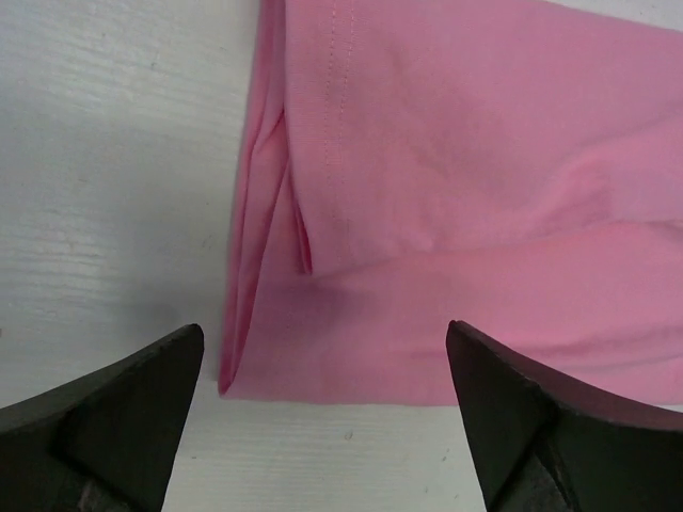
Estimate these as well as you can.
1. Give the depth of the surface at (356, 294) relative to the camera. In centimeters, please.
19.0 centimeters
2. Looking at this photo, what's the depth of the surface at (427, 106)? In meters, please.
0.175 meters
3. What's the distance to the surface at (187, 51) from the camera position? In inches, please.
5.8 inches
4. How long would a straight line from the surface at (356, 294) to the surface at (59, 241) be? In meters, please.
0.118 meters
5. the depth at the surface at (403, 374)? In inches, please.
8.3 inches
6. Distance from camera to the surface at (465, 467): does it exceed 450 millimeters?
no
